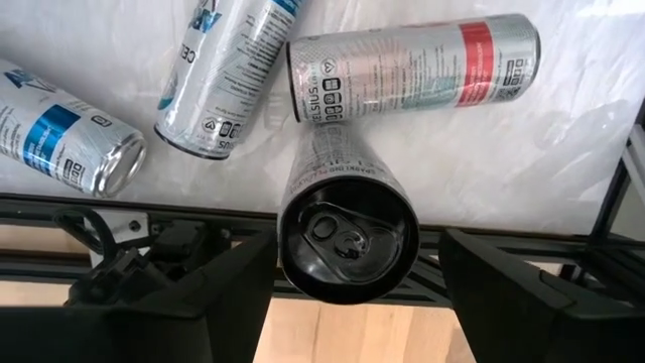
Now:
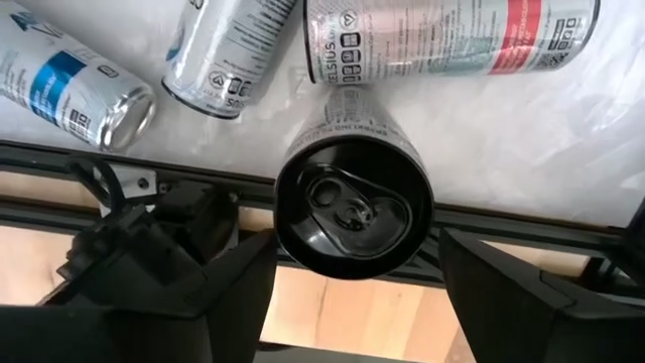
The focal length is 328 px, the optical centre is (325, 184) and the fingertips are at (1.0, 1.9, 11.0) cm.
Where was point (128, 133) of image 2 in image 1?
[120, 178]
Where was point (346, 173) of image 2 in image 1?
[341, 209]
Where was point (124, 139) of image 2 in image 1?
[116, 184]
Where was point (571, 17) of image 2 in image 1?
[519, 58]
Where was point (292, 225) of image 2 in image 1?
[295, 257]
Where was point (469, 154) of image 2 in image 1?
[444, 177]
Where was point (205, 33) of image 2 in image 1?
[196, 84]
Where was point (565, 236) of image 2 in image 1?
[537, 247]
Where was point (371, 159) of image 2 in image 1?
[363, 195]
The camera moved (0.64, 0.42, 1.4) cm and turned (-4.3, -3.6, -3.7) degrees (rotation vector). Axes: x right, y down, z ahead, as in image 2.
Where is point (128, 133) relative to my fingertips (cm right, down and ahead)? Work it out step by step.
In image 1: (120, 178)
Lens distortion: small
Corrected for the turn = (120, 178) rotated by (4.3, 3.6, 3.7) degrees = (148, 142)
Disparity in x = 148 - 128 = 20 px
Pixels from centre = 148 - 325 = -177 px
Depth = (focal length × move right - pixels from centre × move ahead) / disparity = (328 × 0.64 - (-177) × 1.4) / 20 = (209.92 - (-247.8)) / 20 = 457.72 / 20 = 22.9 cm
Right of the camera ≈ -13.9 cm
Down from the camera ≈ -3.6 cm
Offset = (right, down, depth) - fingertips = (-13.9, -3.6, 22.9) - (1.0, 1.9, 11.0) = (-14.9, -5.5, 11.9) cm
Is that point where the fingertips would close? no
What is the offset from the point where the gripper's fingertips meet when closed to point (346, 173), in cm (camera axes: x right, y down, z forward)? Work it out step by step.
In image 1: (341, 209)
Lens distortion: small
Corrected for the turn = (341, 209) rotated by (4.3, 3.6, 3.7) degrees = (361, 186)
Disparity in x = 361 - 346 = 15 px
Pixels from centre = 361 - 325 = 36 px
Depth = (focal length × move right - pixels from centre × move ahead) / disparity = (328 × 0.64 - 36 × 1.4) / 15 = (209.92 - 50.4) / 15 = 159.52 / 15 = 10.6 cm
Right of the camera = (x - centre x) × depth / focal length = (346 - 325) × 10.6 / 328 = 0.7 cm
Down from the camera = (y - centre y) × depth / focal length = (173 - 184) × 10.6 / 328 = -0.4 cm
Offset = (right, down, depth) - fingertips = (0.7, -0.4, 10.6) - (1.0, 1.9, 11.0) = (-0.3, -2.3, -0.4) cm
Is that point where the fingertips would close? no
